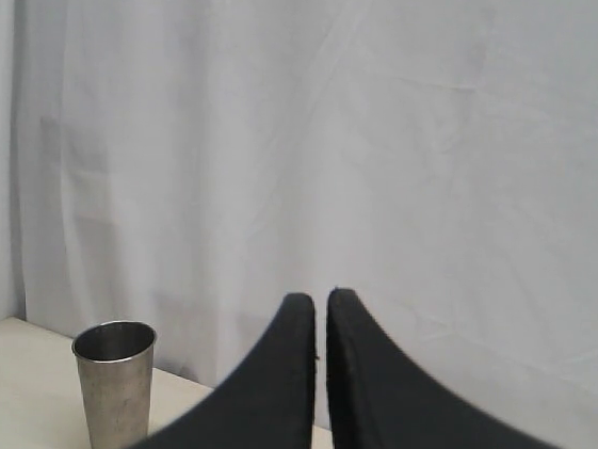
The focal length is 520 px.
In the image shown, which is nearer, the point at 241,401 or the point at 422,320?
the point at 241,401

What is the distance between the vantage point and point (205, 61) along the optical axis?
668mm

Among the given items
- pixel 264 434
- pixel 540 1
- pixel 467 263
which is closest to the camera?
pixel 264 434

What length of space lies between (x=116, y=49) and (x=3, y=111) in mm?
227

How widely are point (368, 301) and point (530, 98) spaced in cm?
29.9

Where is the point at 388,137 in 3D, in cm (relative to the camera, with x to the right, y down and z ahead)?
(10.2, -10.0, 59.6)

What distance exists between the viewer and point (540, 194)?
0.544 meters

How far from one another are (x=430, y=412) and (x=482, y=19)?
21.10 inches

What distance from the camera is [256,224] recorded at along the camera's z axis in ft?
2.307

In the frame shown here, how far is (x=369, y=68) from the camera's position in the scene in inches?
22.99

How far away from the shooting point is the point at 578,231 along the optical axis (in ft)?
1.765

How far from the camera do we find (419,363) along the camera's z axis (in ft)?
2.150

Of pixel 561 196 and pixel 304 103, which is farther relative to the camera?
pixel 304 103

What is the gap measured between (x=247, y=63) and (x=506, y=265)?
0.384 metres

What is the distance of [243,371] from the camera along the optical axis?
8.2 centimetres

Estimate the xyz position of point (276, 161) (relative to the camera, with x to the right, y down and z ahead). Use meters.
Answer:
(-0.028, -0.080, 0.664)

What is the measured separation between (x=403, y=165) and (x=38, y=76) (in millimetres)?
572

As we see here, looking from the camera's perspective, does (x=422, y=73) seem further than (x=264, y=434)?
Yes

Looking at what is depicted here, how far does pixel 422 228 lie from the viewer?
60.8cm

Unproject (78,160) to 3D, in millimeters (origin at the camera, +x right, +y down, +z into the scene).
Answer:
(-338, -98, 806)

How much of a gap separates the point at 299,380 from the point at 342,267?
0.590 metres

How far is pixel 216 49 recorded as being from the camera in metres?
0.656

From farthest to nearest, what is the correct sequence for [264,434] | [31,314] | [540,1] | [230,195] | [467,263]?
[31,314]
[230,195]
[467,263]
[540,1]
[264,434]
